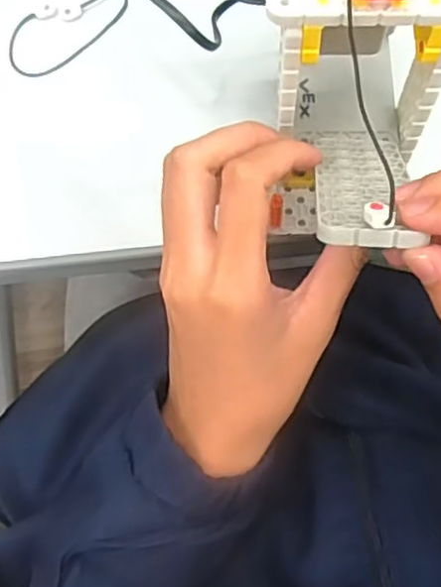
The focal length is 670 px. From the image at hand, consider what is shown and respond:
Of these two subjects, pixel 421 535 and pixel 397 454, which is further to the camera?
pixel 397 454

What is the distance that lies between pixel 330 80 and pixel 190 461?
0.603 feet

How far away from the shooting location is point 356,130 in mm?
306

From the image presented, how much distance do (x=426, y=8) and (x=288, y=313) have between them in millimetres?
125

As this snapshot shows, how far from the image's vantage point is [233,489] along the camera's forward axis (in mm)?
286

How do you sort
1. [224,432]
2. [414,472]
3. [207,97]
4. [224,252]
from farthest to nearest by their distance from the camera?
[207,97]
[414,472]
[224,432]
[224,252]

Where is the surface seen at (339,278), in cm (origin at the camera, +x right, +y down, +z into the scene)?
(4.8, -0.6, 26.9)

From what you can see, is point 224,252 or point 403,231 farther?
point 224,252

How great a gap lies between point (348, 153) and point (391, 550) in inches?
6.99

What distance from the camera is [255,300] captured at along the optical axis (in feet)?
0.816

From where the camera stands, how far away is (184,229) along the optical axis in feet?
0.831

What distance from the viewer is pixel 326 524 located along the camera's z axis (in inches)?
12.46

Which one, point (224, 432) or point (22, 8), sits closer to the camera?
point (224, 432)

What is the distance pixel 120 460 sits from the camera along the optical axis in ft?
0.974

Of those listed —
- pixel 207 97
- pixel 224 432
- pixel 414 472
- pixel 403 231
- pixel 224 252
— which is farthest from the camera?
pixel 207 97

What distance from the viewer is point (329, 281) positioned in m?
0.269

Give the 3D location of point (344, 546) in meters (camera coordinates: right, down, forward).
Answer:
(0.056, 0.113, 0.308)

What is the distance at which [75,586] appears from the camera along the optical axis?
29.6 centimetres

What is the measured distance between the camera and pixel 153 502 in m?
0.292

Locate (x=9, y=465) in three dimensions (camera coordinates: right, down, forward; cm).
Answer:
(-13.4, 10.9, 45.9)

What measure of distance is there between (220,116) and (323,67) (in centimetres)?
7.0

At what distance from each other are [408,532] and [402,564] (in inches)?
0.60

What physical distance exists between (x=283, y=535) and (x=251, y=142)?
18.3cm
